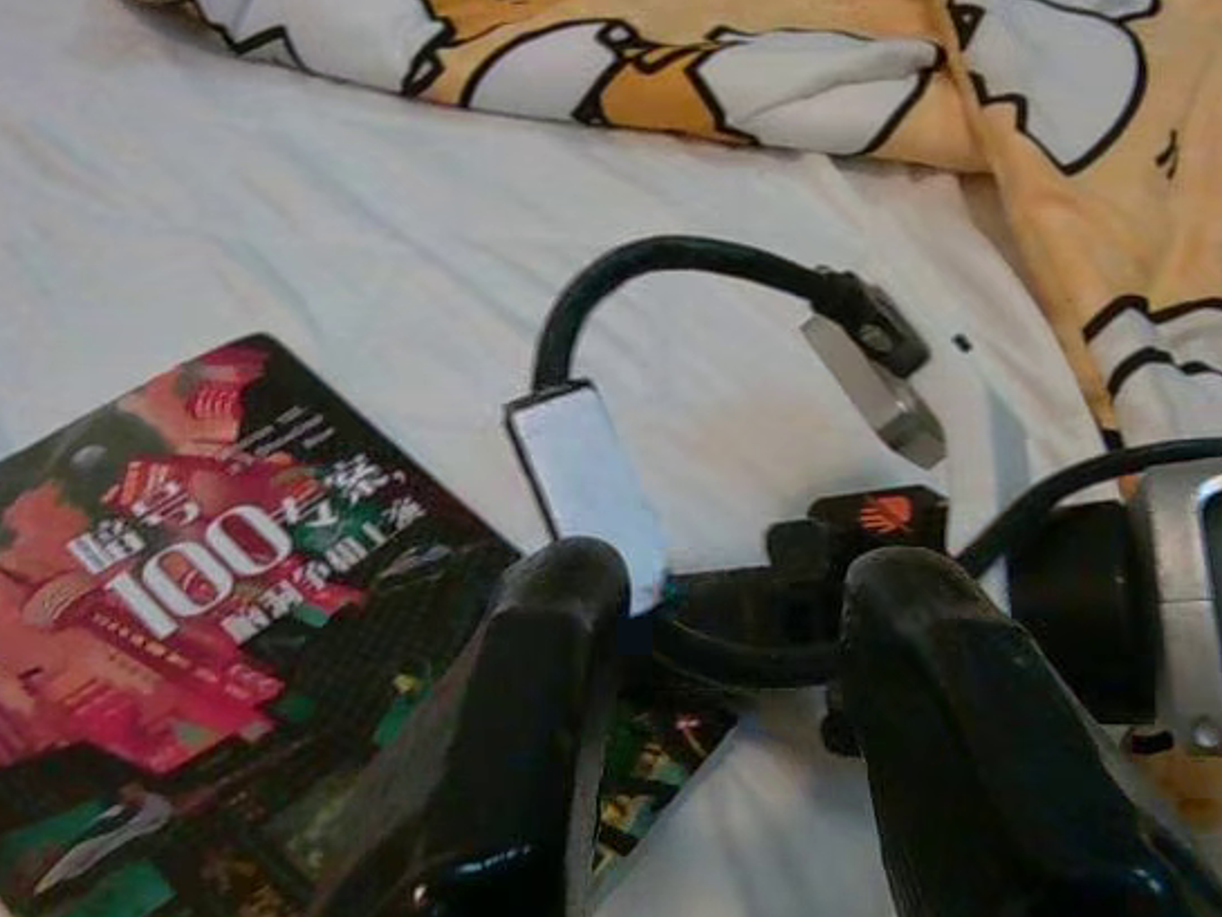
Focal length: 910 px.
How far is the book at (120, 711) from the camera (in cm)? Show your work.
Physical size ≈ 16.0 cm
Endpoints: (9, 908), (311, 375)
Size in the image = sqrt((311 - 9)^2 + (908 - 375)^2) = 613 px
Depth = focal length * physical size / size in the image = 910 * 16.0 / 613 = 23.8 cm
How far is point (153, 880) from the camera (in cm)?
19.8
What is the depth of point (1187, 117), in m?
0.40
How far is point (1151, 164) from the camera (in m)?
0.39
